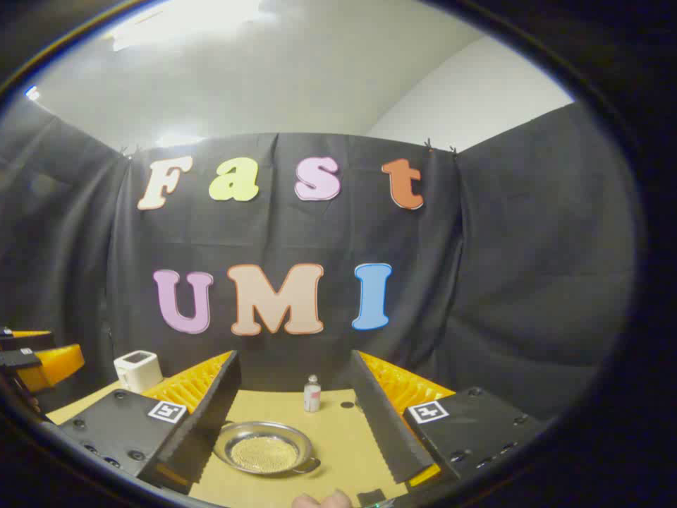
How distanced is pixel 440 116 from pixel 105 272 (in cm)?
236.8

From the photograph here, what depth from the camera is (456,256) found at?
40.72 inches

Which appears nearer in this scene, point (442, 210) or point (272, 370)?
point (272, 370)

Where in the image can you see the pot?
(264, 451)

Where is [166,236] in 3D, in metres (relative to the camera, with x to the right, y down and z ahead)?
(-0.704, -0.092, 0.733)

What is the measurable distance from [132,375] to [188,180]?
3.152ft

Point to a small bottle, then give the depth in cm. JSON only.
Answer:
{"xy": [312, 394], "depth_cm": 65.5}

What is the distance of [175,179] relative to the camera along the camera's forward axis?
30.41 inches

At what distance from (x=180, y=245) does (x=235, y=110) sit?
200.9 cm

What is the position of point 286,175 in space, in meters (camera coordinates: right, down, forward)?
(-0.213, -0.388, 0.905)

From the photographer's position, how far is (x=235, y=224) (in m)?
0.822

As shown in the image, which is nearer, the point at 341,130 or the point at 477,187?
the point at 477,187

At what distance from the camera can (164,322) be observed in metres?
0.684

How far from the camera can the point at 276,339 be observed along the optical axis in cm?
80.7

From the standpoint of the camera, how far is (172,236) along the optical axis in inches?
29.18

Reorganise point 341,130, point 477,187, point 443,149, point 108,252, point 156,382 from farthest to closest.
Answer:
point 341,130
point 443,149
point 477,187
point 108,252
point 156,382

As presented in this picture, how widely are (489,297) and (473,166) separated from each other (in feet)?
2.508

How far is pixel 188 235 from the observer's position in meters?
0.762

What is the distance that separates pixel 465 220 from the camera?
1.052m
